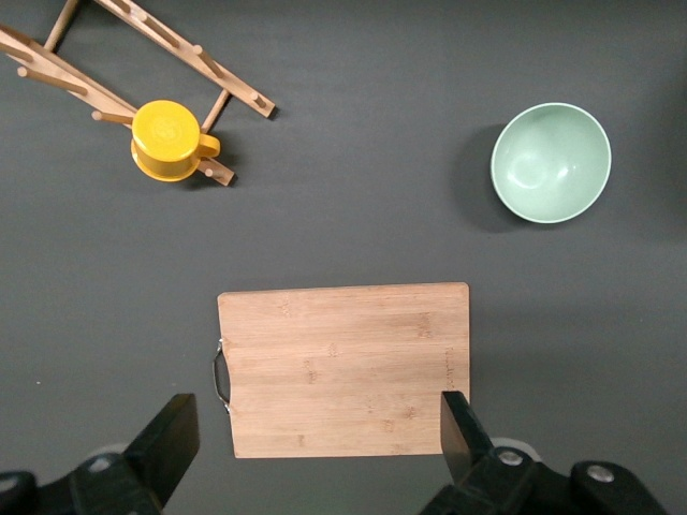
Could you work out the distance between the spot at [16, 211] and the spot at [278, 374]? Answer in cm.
about 41.7 centimetres
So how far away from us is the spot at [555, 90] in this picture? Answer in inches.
about 20.0 inches
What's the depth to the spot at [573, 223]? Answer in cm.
about 53.2 centimetres
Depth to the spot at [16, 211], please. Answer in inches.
about 21.9 inches
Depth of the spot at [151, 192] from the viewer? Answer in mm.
about 546 millimetres
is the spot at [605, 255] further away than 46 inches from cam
no
